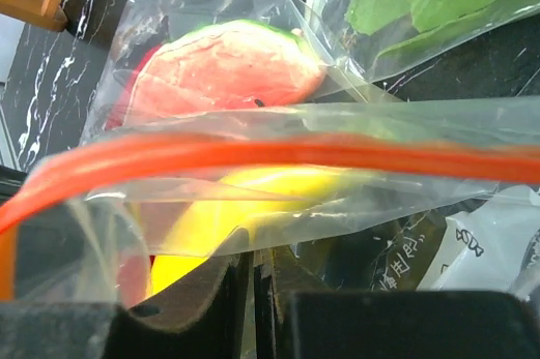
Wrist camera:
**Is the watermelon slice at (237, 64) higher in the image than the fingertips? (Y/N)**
Y

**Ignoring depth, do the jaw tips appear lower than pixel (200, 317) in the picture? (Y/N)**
N

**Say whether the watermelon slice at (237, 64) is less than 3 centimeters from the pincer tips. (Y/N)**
N

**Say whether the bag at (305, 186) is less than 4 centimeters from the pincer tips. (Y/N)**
Y

